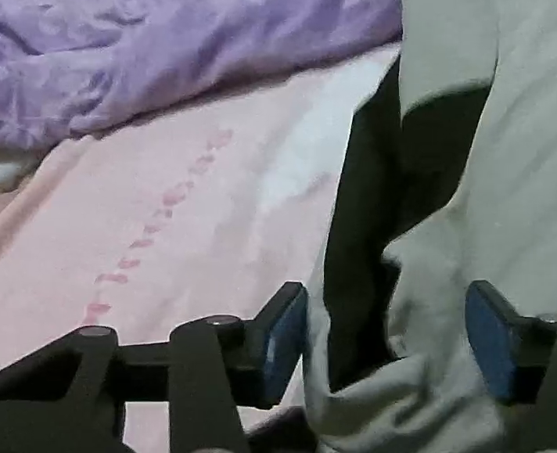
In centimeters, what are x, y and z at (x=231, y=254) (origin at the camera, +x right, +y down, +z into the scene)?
(-3.1, 1.9, 38.5)

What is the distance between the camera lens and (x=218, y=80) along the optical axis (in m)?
0.57

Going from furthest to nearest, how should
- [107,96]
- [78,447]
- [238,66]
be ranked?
[107,96] > [238,66] > [78,447]

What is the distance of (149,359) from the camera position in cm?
9.3

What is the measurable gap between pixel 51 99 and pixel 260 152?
0.35 m

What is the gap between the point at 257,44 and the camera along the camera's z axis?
1.751 feet

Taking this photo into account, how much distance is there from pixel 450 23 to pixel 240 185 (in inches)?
9.00

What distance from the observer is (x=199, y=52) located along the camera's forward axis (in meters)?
0.57

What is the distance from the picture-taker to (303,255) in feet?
1.15

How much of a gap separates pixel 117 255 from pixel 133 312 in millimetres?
78

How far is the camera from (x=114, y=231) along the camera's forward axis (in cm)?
48.2

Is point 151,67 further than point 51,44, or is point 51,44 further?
point 51,44

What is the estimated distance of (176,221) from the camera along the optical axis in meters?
0.45

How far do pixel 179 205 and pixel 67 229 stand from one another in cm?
13.8

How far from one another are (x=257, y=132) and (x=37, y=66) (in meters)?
0.36

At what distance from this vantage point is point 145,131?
0.61m

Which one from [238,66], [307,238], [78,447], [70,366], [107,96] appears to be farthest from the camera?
[107,96]

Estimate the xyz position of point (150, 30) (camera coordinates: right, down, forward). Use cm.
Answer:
(-15.3, -21.9, 62.9)

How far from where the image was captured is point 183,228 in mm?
436

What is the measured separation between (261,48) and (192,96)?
0.11 meters

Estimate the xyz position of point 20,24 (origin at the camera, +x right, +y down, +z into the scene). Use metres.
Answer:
(-0.370, -0.264, 0.718)

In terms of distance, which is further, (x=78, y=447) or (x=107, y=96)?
(x=107, y=96)

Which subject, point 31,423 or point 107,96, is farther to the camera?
point 107,96
